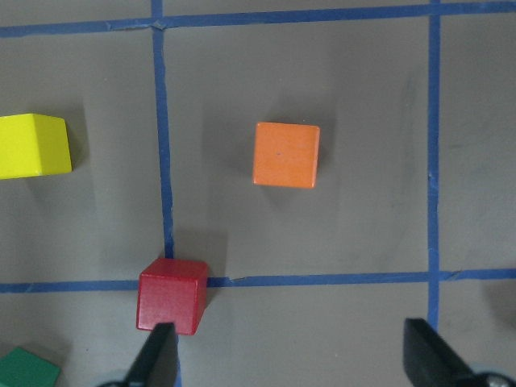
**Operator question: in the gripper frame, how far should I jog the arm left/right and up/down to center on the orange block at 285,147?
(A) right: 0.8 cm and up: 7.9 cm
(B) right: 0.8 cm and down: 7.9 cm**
(A) right: 0.8 cm and up: 7.9 cm

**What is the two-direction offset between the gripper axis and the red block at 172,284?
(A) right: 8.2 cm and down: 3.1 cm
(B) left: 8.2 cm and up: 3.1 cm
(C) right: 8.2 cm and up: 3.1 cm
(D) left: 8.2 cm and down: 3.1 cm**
(D) left: 8.2 cm and down: 3.1 cm

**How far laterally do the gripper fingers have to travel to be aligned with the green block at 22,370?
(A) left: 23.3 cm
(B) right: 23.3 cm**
(A) left: 23.3 cm

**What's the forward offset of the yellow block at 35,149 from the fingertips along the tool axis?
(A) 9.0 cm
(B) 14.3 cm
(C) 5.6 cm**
(B) 14.3 cm

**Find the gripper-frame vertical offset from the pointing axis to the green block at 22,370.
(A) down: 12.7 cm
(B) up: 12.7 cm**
(A) down: 12.7 cm

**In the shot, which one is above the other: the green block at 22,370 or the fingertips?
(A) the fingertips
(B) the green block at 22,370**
(A) the fingertips

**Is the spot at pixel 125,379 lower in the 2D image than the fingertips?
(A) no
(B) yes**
(B) yes

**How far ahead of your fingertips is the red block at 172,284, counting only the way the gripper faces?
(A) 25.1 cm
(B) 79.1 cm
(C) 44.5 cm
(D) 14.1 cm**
(D) 14.1 cm

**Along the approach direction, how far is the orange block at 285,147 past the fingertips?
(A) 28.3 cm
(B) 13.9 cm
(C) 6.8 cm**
(B) 13.9 cm

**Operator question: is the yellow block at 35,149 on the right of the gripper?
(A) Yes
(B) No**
(B) No

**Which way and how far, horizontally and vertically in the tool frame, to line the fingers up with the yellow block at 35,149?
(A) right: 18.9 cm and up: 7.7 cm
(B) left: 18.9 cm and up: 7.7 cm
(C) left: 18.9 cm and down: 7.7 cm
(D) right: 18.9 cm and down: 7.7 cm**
(B) left: 18.9 cm and up: 7.7 cm

